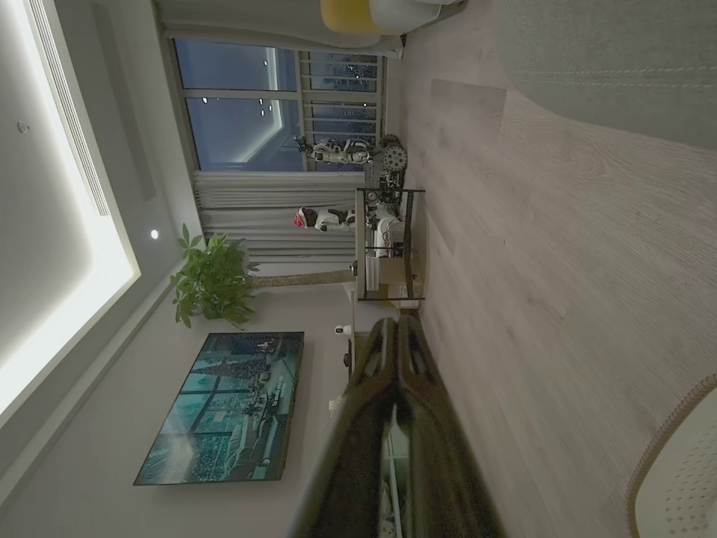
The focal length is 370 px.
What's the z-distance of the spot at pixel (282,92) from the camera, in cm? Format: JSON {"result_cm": 381.5}
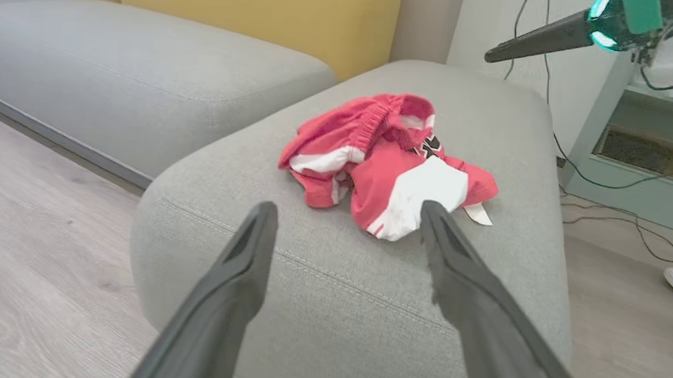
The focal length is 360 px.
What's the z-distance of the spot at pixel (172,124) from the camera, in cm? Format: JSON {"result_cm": 76.6}
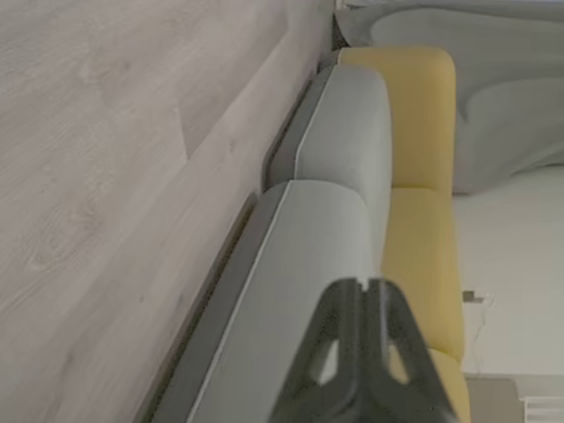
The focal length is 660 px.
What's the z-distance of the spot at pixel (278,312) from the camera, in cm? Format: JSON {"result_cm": 137.0}
